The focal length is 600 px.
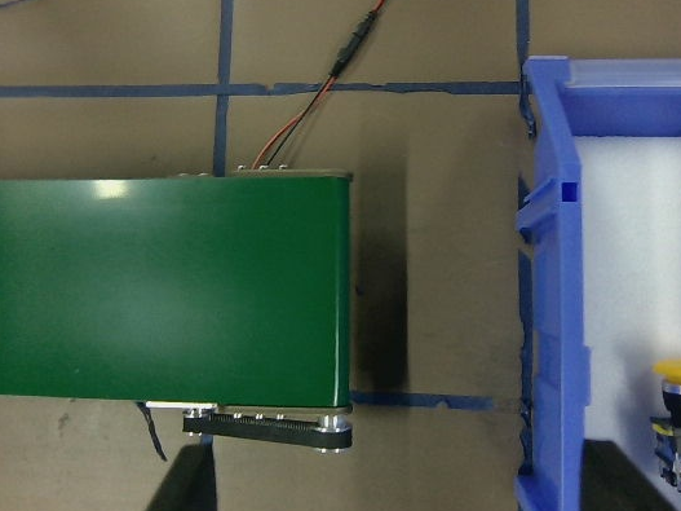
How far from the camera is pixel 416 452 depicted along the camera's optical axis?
44.7cm

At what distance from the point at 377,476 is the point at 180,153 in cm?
29.4

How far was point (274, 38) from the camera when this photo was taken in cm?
48.1

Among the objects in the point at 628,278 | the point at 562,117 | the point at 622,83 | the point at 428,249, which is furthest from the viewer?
the point at 428,249

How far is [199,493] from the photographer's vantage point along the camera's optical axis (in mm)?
133

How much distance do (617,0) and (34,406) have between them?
1.820 feet

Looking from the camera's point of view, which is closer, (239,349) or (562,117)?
(562,117)

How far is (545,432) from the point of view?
39.3 centimetres

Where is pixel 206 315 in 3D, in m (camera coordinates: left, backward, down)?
(0.089, -0.402, 0.039)

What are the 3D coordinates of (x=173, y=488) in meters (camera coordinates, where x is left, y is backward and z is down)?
(0.034, -0.126, 0.048)

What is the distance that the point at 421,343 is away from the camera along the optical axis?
0.45 meters

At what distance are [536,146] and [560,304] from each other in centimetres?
15.5

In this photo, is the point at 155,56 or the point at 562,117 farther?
the point at 155,56

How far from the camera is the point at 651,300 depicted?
15.90 inches

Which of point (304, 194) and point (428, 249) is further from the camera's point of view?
point (428, 249)

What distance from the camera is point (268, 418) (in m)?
0.40

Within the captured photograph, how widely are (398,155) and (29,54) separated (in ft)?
1.07

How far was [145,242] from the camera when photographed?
1.347 ft

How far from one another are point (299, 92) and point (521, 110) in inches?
6.82

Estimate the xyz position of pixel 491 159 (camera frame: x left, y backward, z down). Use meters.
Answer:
(-0.115, -0.453, -0.073)

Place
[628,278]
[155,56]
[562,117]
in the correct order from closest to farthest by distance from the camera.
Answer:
[562,117] → [628,278] → [155,56]

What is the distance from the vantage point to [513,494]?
0.44 meters

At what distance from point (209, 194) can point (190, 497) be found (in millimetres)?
300
